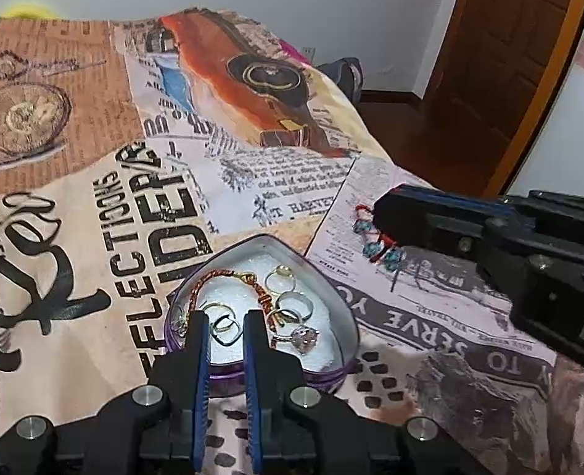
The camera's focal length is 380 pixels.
For the point at (437,128) and the point at (107,348), whose distance to the camera is larger? Use a full sentence.
=> Of the point at (437,128) and the point at (107,348), the one with the larger depth is the point at (437,128).
I'd like the distance from the camera to the point at (477,71). In centimetres, please. Use a full sentence.
=> The distance from the camera to the point at (477,71) comes out to 170.6 cm.
What margin of depth does the point at (78,155) have over the point at (208,190), in centimetres? Use a full sentence.
=> Along the depth axis, the point at (78,155) lies beyond the point at (208,190) by 11.2 cm.
